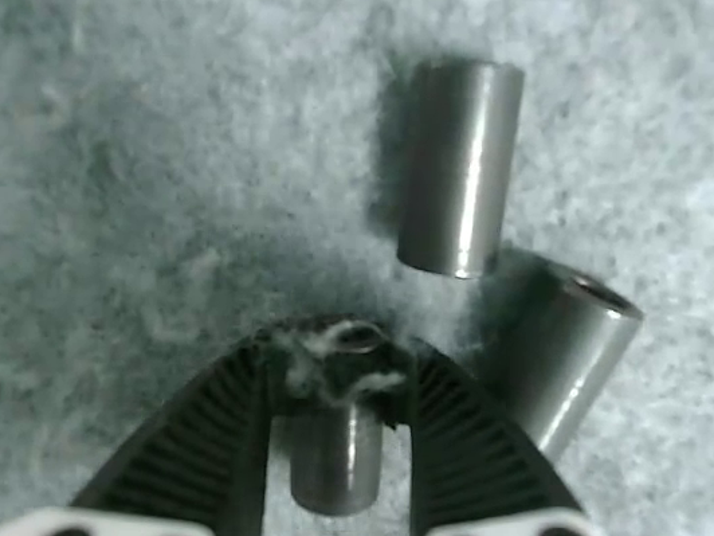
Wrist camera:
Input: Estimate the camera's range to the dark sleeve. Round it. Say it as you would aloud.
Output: Eleven centimetres
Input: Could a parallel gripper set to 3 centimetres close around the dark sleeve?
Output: Yes
